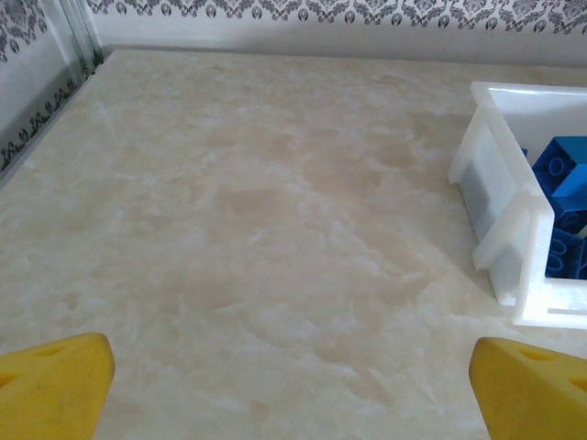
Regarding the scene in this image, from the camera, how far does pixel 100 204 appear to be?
301 mm

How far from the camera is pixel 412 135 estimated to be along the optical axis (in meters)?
0.369

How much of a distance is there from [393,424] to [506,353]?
14.4 centimetres

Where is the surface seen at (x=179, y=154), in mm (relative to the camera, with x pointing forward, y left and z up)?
(345, 103, 66)

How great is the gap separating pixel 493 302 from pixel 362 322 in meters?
0.094

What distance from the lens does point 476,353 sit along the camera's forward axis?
9.2 centimetres

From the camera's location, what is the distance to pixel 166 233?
28.3 cm

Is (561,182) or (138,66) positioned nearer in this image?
(561,182)

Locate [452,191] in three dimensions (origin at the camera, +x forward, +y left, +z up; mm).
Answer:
(317, -146, 28)

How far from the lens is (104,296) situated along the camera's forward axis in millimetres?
247

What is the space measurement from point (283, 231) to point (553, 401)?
0.227 metres

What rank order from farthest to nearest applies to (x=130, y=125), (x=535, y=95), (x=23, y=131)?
(x=23, y=131), (x=130, y=125), (x=535, y=95)

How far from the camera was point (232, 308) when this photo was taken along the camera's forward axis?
24.2cm

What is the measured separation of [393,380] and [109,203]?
10.05 inches

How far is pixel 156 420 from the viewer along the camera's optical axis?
19.8 cm

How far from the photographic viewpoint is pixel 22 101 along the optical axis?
1.368 ft
